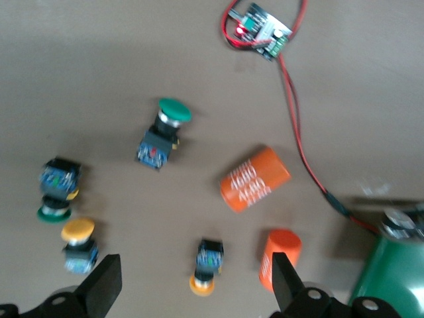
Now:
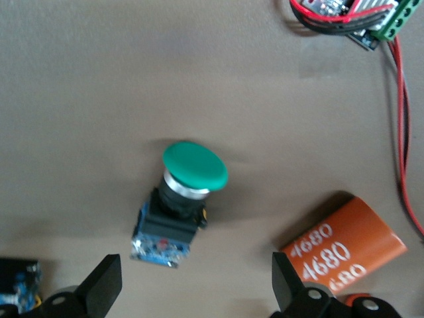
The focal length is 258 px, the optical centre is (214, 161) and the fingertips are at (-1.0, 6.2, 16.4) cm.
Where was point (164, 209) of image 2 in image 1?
[156, 131]
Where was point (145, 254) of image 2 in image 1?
[142, 158]
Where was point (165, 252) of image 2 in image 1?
[154, 159]
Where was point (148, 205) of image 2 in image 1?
[147, 130]
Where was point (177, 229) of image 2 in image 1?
[161, 143]
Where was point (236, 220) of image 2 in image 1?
[197, 155]
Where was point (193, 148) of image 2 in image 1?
[175, 101]
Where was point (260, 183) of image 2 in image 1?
[211, 131]
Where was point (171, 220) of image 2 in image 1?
[159, 136]
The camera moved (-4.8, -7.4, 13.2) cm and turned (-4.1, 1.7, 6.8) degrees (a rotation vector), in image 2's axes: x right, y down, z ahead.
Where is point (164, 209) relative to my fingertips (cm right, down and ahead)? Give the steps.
Same point in image 1: (156, 131)
Lens distortion: small
Corrected for the turn = (156, 131) rotated by (4.1, -1.7, -6.8) degrees = (143, 120)
Parallax in y = 120 - 209 = -89 px
Pixels from centre = 120 - 161 = -41 px
Depth = (focal length * move down - pixels from centre * move ahead) / parallax = (258 * (-7.4) - (-41) * 13.2) / (-89) = (-1909.2 - (-541.2)) / (-89) = -1368 / (-89) = 15.4 cm
Right of the camera = (x - centre x) * depth / focal length = (164 - 214) * 15.4 / 258 = -3.0 cm
Down from the camera = (y - centre y) * depth / focal length = (209 - 161) * 15.4 / 258 = 2.9 cm
Offset = (right, down, depth) - fingertips = (-3.0, 2.9, 15.4) - (-1.0, 6.2, 16.4) = (-2.0, -3.3, -1.0) cm
If I closed now, would that point be between the fingertips? no
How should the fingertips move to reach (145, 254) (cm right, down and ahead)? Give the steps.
Same point in image 1: (142, 158)
Lens distortion: small
Corrected for the turn = (142, 158) rotated by (4.1, -1.7, -6.8) degrees = (133, 149)
Parallax in y = 149 - 254 = -105 px
Pixels from centre = 149 - 161 = -12 px
Depth = (focal length * move down - pixels from centre * move ahead) / parallax = (258 * (-7.4) - (-12) * 13.2) / (-105) = (-1909.2 - (-158.4)) / (-105) = -1750.8 / (-105) = 16.7 cm
Right of the camera = (x - centre x) * depth / focal length = (145 - 214) * 16.7 / 258 = -4.5 cm
Down from the camera = (y - centre y) * depth / focal length = (254 - 161) * 16.7 / 258 = 6.0 cm
Offset = (right, down, depth) - fingertips = (-4.5, 6.0, 16.7) - (-1.0, 6.2, 16.4) = (-3.5, -0.2, 0.3) cm
If I closed now, would that point be between the fingertips? maybe
